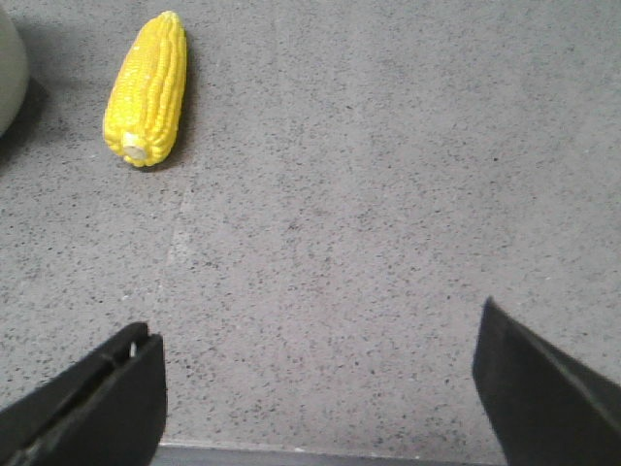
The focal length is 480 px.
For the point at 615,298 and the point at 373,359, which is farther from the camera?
the point at 615,298

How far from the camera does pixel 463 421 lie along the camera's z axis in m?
0.262

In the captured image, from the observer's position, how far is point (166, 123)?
354mm

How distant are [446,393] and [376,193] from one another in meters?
0.148

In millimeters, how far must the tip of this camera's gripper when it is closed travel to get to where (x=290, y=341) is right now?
177

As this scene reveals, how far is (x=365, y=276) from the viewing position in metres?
0.314

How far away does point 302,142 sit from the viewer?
38.7 centimetres

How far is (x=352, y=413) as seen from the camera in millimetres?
264

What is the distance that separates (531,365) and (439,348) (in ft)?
0.675

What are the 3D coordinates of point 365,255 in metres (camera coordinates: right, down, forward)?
(0.039, 0.023, 0.324)

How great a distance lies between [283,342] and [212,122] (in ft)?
0.665

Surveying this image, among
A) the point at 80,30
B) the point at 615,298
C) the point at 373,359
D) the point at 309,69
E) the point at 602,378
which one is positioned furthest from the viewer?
the point at 80,30

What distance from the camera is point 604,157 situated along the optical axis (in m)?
0.375

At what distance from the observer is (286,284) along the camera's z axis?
31.1 cm

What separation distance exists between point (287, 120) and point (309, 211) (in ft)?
0.317

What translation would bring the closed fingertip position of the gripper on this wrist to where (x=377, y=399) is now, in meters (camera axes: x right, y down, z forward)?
(0.036, 0.067, 0.152)

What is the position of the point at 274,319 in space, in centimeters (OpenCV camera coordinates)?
(-2.1, 6.1, 29.7)

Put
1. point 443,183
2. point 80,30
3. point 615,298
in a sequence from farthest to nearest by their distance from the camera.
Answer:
point 80,30 → point 443,183 → point 615,298

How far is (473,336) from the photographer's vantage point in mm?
290

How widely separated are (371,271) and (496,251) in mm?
87

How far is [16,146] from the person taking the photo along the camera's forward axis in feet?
1.263

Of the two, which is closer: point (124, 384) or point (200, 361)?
point (124, 384)

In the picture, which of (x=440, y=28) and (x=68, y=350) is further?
(x=440, y=28)

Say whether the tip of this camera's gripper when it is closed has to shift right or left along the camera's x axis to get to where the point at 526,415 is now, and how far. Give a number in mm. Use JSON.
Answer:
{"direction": "right", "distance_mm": 39}

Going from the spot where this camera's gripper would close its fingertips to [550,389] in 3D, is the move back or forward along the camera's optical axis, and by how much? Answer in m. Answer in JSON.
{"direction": "back", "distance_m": 0.033}

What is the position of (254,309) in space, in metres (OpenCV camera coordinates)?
(-0.033, 0.055, 0.301)

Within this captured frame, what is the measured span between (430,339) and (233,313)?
122 millimetres
